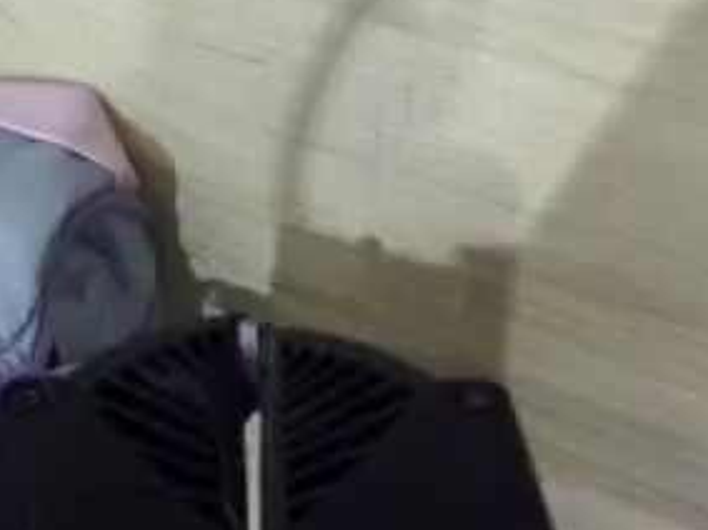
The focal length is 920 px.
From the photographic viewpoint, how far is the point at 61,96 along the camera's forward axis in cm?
22.3

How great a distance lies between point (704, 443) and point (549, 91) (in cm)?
8.7

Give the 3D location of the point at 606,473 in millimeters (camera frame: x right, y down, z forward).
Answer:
(59, 49, 224)

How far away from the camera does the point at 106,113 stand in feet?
0.76

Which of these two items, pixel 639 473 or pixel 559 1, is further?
pixel 639 473

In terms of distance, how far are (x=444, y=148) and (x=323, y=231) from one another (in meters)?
0.04

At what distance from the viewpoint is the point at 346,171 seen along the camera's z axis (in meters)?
0.22

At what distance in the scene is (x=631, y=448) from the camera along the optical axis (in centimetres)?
22.1

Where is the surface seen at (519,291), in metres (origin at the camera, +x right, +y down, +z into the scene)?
(0.037, 0.006, 0.216)

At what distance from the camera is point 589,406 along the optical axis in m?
0.22

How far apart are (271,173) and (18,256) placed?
0.06 meters

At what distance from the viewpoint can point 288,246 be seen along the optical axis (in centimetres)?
22.8

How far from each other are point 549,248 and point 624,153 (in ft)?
0.09

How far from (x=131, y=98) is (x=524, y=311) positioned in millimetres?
109

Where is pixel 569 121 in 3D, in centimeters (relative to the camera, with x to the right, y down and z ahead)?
(4.5, -3.1, 20.0)

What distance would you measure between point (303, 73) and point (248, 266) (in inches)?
2.04

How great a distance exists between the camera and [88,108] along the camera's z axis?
0.734 feet

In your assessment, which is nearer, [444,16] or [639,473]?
[444,16]

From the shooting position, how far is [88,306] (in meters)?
0.21

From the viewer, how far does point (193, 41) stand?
218 mm
